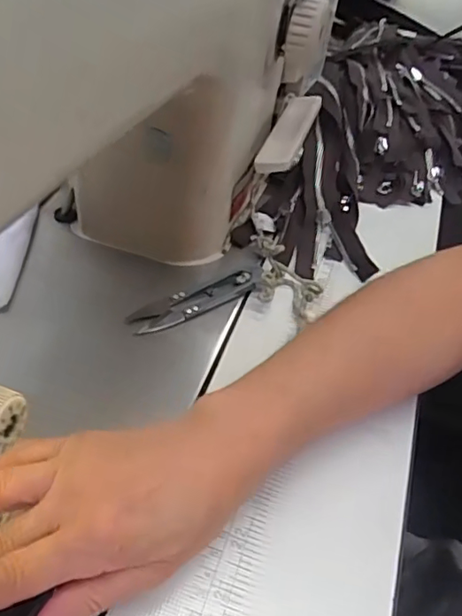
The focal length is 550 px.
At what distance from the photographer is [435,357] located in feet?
1.046

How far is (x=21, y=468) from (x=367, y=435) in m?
0.186

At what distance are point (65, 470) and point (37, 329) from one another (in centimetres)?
15.4

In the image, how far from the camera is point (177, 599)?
0.234 meters

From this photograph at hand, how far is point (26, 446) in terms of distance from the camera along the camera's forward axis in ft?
0.789

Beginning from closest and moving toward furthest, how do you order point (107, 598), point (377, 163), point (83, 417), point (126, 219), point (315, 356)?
1. point (107, 598)
2. point (315, 356)
3. point (83, 417)
4. point (126, 219)
5. point (377, 163)

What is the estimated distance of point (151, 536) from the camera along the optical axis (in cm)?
21.3

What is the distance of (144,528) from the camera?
0.696ft

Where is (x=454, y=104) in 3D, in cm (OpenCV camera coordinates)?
(20.8, -18.9, 55.9)

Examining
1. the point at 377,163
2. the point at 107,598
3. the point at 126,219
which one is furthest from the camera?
the point at 377,163

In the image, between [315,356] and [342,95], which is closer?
[315,356]

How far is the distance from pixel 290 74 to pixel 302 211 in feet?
0.323

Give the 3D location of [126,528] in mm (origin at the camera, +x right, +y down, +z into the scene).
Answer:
(-42, 88, 209)

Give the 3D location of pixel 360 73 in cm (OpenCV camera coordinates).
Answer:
(11.8, -21.5, 54.5)

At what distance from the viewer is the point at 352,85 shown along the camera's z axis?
52.7 cm

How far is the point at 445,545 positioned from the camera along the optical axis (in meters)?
0.448

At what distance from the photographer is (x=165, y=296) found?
1.229 ft

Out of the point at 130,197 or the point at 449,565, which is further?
the point at 449,565

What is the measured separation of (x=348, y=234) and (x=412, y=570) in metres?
0.275

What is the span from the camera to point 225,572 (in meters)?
0.246

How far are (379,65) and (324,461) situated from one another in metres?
0.420

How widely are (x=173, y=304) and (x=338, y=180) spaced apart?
208 millimetres

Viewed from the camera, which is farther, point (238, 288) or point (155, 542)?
point (238, 288)
